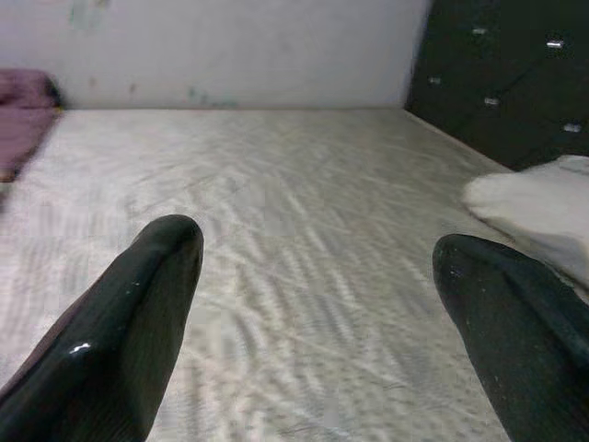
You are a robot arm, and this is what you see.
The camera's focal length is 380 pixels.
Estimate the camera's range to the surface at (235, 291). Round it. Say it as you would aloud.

twenty-three inches

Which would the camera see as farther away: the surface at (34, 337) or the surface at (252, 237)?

the surface at (252, 237)

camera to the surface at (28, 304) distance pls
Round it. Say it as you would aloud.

twenty inches

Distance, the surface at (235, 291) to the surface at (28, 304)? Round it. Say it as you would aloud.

eleven inches

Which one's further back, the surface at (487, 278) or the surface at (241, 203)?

the surface at (241, 203)

